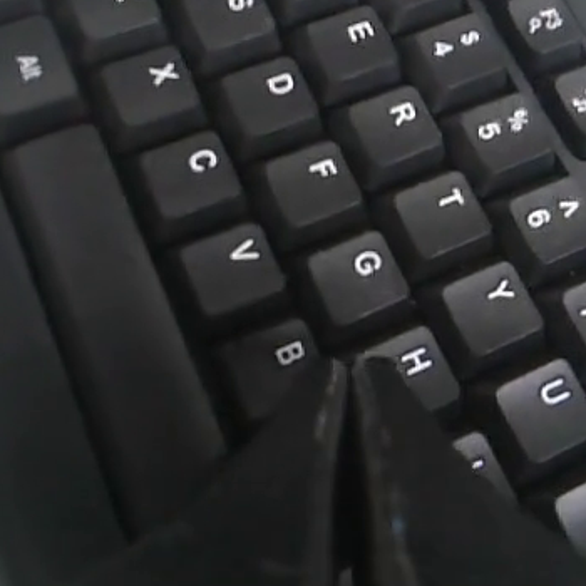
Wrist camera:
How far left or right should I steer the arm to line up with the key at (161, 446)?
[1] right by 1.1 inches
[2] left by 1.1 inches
[2] left by 1.1 inches

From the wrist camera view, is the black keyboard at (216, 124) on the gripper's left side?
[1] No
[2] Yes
[2] Yes

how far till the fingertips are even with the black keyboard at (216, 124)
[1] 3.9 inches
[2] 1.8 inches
[2] 1.8 inches

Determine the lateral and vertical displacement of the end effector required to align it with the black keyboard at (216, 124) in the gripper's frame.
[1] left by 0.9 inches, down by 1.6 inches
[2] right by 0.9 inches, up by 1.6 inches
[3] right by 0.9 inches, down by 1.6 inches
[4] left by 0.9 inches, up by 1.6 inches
[4] left by 0.9 inches, up by 1.6 inches

